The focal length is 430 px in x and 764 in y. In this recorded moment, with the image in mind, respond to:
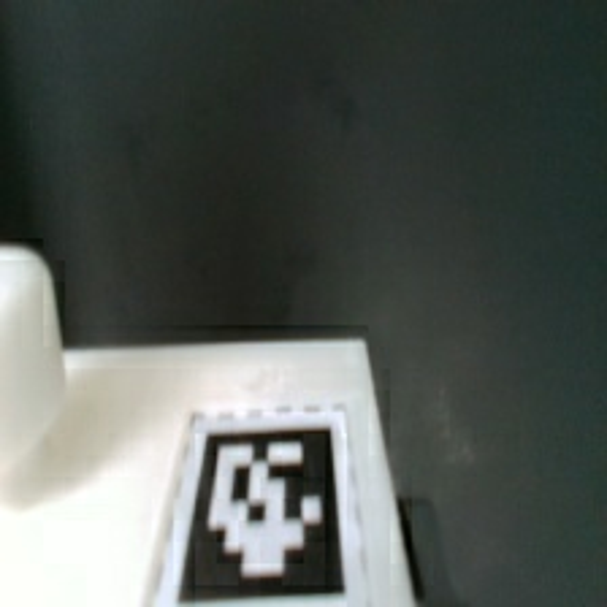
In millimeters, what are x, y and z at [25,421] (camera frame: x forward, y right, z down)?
(69, -46, 11)

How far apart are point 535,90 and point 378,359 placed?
2.71 inches

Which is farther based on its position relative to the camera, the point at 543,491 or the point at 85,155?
the point at 543,491

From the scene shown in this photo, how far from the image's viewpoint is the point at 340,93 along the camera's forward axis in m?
0.13

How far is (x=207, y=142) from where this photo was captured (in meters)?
0.14

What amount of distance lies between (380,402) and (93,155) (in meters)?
0.11

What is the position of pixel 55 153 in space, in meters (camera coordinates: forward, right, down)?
(0.136, -0.080, -0.026)

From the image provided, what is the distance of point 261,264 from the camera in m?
0.14

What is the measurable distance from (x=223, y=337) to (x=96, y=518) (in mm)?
80

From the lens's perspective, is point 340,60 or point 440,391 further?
point 440,391

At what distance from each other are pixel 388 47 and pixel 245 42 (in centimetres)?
4.3

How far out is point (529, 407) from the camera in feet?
0.51

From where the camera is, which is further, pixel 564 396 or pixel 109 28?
pixel 564 396

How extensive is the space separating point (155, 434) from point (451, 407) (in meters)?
0.11

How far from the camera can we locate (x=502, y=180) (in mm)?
138

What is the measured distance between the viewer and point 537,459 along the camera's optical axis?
0.16 meters

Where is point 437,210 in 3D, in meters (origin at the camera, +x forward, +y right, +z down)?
(0.140, 0.043, -0.016)

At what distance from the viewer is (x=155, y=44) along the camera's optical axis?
0.13m

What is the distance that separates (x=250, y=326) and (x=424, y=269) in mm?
60

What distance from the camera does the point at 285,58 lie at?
0.13 meters

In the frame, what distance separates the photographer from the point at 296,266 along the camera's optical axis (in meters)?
0.14
